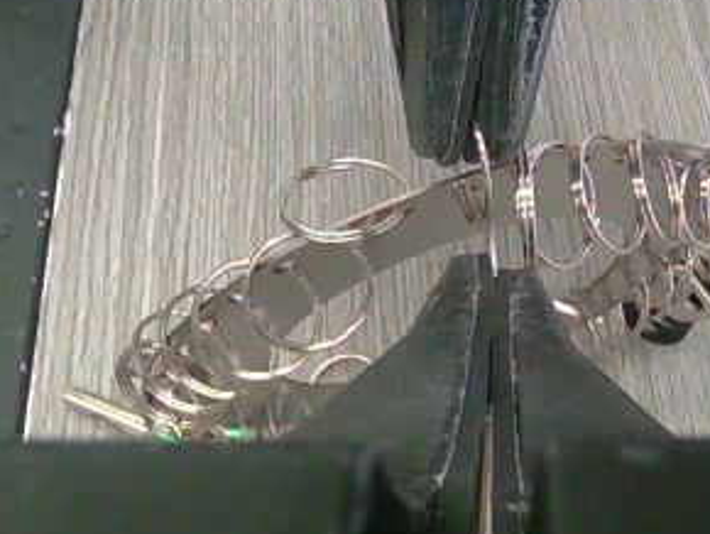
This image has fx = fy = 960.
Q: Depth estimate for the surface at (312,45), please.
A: 33.8 cm
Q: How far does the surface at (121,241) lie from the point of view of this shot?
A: 30.5 cm
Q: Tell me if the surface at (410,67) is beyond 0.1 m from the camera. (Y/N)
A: Y
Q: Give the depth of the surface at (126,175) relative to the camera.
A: 31.4 cm
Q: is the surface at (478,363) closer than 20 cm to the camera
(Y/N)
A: Y
